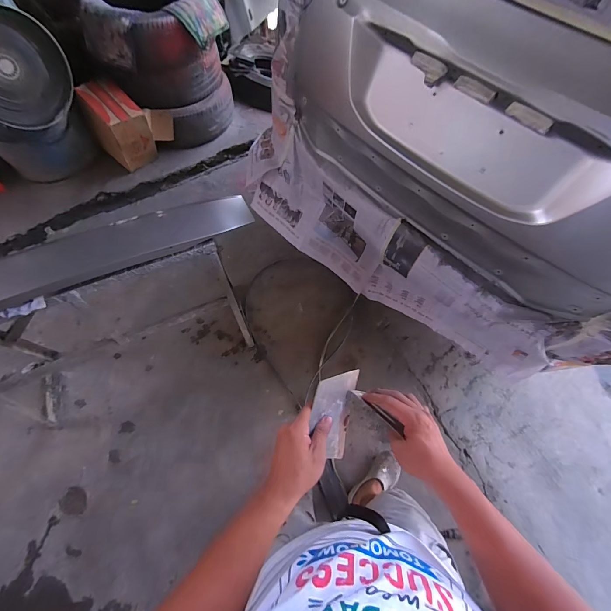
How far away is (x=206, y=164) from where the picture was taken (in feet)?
7.502

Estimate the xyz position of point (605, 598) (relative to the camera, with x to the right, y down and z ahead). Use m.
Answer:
(1.234, 1.207, 1.258)

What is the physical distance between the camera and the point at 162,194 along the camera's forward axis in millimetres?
2151

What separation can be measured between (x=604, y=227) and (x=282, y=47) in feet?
3.872

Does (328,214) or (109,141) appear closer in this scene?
(328,214)

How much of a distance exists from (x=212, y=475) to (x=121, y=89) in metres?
2.346

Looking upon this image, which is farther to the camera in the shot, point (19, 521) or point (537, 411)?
point (537, 411)

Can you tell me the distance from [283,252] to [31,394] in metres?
1.491

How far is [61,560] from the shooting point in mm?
1205

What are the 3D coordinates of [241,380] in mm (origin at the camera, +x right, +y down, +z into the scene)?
(-318, 370, 1506)

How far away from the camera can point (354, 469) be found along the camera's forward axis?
1.323 meters

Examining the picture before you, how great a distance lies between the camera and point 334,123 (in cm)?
114.2

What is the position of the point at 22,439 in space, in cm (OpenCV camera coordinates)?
(-128.1, 60.5, 138.4)

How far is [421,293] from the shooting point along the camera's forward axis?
135.4 cm

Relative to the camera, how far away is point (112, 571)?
46.79 inches

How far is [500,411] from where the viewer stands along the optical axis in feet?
5.083

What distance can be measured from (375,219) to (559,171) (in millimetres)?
567

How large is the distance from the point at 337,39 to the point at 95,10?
1.709 m

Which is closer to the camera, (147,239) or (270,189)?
(147,239)

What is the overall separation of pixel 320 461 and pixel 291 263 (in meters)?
1.458

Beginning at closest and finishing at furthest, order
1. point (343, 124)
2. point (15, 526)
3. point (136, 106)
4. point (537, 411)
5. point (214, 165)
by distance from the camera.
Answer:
point (343, 124)
point (15, 526)
point (537, 411)
point (136, 106)
point (214, 165)

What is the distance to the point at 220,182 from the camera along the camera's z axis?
7.285 ft

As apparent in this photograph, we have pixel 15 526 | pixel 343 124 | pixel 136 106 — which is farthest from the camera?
pixel 136 106
